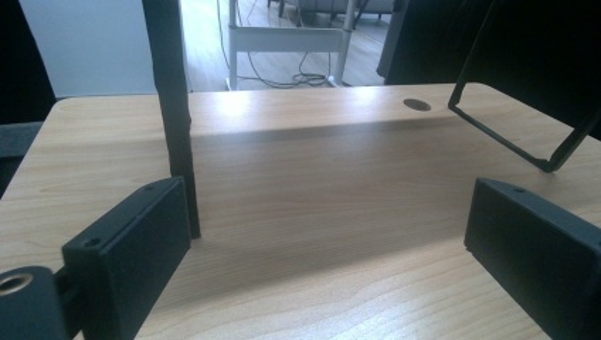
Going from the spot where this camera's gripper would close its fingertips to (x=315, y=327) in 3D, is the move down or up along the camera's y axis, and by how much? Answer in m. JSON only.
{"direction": "down", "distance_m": 0.095}

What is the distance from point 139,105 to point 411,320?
0.41m

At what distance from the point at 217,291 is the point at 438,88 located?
564mm

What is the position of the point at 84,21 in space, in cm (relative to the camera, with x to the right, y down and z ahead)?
(-94.3, -64.7, 133.0)

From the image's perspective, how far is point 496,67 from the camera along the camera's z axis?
29.57 inches

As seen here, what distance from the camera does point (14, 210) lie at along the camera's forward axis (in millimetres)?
251

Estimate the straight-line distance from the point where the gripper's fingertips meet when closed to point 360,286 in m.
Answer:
0.14

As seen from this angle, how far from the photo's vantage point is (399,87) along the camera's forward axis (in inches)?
22.96

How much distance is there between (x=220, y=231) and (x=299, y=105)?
0.27m

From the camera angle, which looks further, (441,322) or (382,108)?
(382,108)

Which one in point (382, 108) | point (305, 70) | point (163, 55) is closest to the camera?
point (163, 55)

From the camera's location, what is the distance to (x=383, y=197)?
313mm

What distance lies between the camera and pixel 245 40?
1784mm

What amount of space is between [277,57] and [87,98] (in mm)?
2454

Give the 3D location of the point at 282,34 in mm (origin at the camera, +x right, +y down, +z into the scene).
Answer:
(-106, -809, 1830)

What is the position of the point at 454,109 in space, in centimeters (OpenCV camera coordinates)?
(25.6, -10.1, 51.0)

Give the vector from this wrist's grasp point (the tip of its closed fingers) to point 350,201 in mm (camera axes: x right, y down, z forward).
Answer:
(40, 24, 189)

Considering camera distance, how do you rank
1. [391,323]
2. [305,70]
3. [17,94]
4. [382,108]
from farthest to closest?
[305,70] → [17,94] → [382,108] → [391,323]

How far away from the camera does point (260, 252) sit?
9.56 inches

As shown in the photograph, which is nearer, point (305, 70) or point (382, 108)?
point (382, 108)

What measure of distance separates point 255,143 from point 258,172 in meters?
0.06

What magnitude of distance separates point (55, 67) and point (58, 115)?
1347 mm

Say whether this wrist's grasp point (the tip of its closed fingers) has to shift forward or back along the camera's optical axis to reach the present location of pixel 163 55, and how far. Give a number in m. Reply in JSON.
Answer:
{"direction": "forward", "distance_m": 0.038}

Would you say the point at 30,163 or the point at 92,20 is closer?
the point at 30,163

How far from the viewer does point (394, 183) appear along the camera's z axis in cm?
33.4

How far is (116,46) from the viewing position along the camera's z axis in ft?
4.69

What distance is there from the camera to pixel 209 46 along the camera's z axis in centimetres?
282.0
